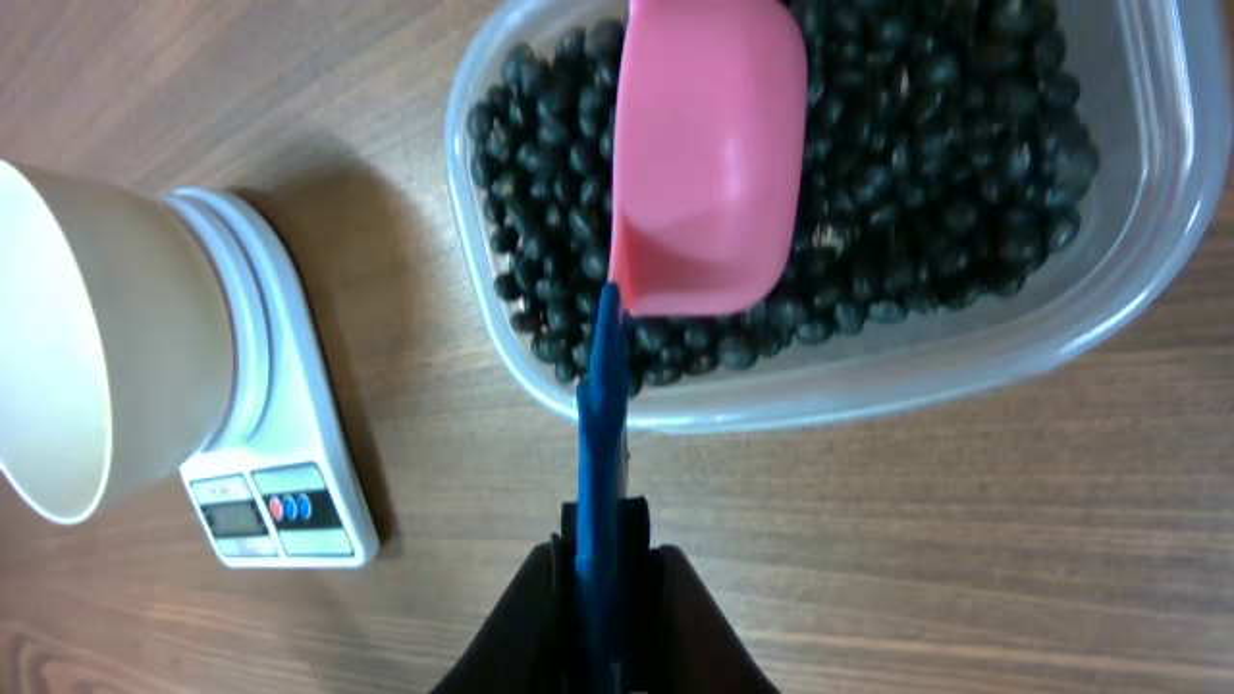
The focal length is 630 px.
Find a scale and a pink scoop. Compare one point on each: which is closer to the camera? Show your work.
Scale: pixel (272, 484), depth ≈ 34.3 cm
Pink scoop: pixel (714, 87), depth ≈ 12.5 cm
Comparison: 12.5 < 34.3
Closer: pink scoop
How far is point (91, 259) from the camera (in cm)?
24.2
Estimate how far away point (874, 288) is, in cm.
15.5
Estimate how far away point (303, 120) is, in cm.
31.0
